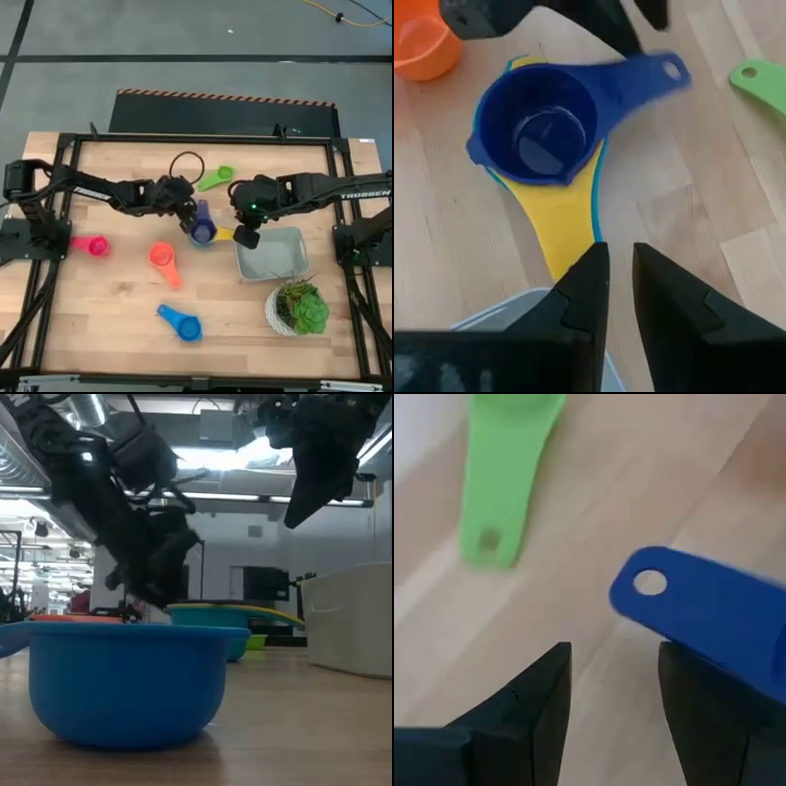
the blue handle near [709, 617] horizontal offset from tool tip (cm): right 2.7
